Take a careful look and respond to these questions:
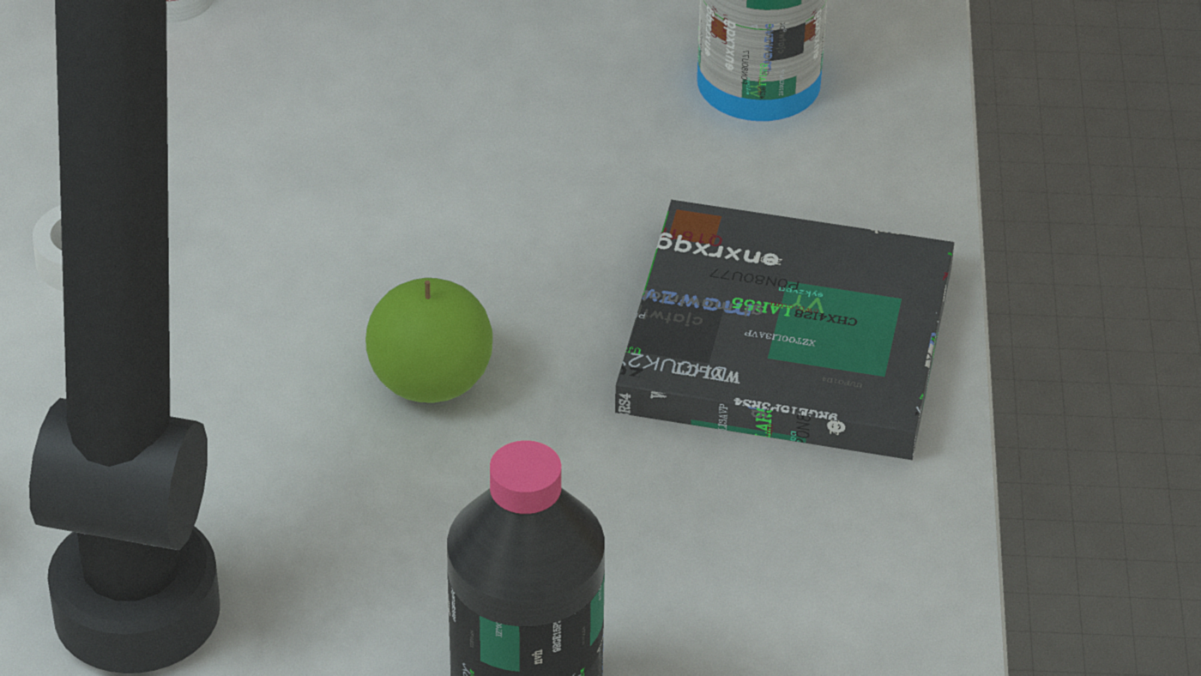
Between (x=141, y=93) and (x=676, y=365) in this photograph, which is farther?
(x=676, y=365)

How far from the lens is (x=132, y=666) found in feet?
4.942

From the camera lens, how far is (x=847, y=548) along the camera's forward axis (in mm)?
1575

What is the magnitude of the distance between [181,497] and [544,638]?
174mm

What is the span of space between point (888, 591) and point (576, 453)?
0.557 ft

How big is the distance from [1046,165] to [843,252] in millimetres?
1281

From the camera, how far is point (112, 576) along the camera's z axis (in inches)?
58.58

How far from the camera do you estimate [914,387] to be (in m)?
1.624

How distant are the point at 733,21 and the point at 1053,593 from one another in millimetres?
942

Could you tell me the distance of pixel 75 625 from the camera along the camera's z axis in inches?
58.97

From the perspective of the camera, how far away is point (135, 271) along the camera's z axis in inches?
55.05

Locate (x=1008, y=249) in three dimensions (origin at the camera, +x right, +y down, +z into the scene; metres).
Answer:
(0.349, -0.076, 2.862)

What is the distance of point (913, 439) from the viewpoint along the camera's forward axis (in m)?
1.606

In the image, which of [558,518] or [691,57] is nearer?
[558,518]

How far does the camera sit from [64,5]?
133.9cm

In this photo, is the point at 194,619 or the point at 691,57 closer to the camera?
the point at 194,619

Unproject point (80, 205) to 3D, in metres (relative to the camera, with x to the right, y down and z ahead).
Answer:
(-0.215, -0.055, 1.382)
